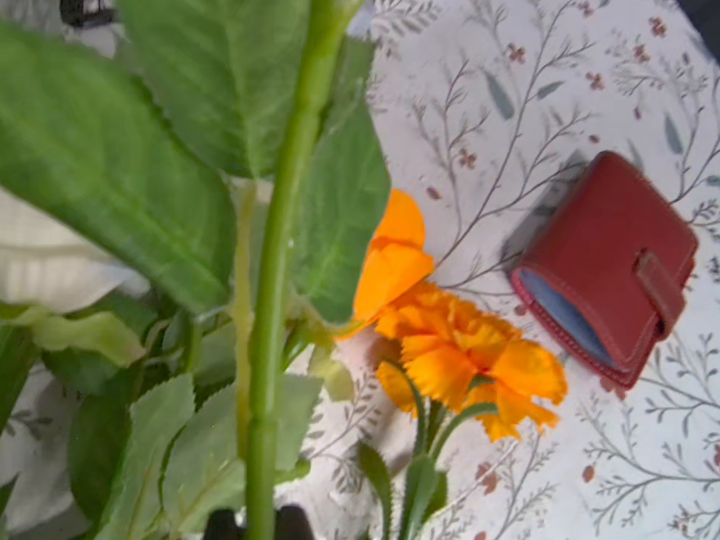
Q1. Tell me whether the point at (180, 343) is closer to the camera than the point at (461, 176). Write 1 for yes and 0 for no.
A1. 1

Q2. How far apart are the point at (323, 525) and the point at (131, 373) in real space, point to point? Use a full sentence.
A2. Measured point to point, the point at (323, 525) and the point at (131, 373) are 10.4 centimeters apart.

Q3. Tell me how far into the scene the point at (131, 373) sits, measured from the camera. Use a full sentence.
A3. The camera depth at the point at (131, 373) is 15.6 centimeters.

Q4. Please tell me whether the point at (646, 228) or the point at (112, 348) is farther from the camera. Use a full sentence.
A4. Of the point at (646, 228) and the point at (112, 348), the one sitting further away is the point at (646, 228).

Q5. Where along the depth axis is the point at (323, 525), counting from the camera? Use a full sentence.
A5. By my estimate, the point at (323, 525) is 21.6 centimeters from the camera.

